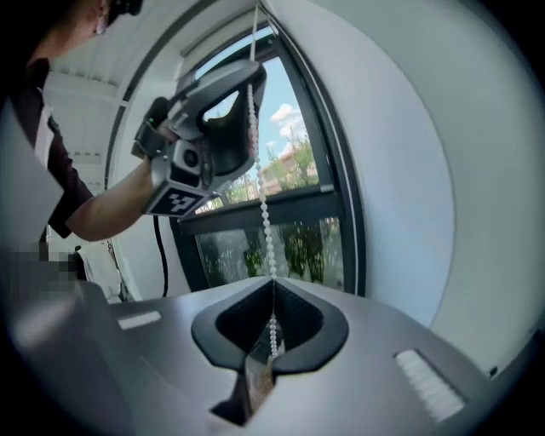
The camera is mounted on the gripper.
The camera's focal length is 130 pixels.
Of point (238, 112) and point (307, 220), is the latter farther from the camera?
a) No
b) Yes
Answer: b
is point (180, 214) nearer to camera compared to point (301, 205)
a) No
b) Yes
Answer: b
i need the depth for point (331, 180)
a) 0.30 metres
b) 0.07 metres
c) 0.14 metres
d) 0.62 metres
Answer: a
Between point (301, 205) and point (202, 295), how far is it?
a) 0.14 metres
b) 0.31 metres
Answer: b
